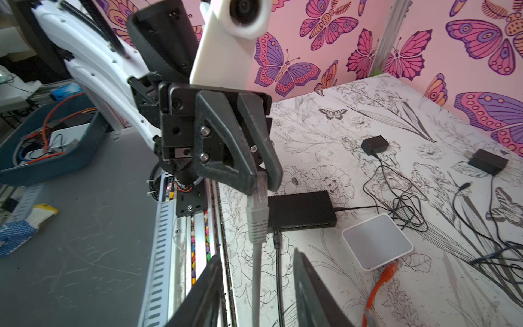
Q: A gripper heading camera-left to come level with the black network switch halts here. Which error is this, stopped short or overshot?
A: Overshot
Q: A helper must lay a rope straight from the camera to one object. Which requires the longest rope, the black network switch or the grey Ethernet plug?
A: The black network switch
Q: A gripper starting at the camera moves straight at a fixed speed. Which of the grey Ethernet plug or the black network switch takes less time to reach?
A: The grey Ethernet plug
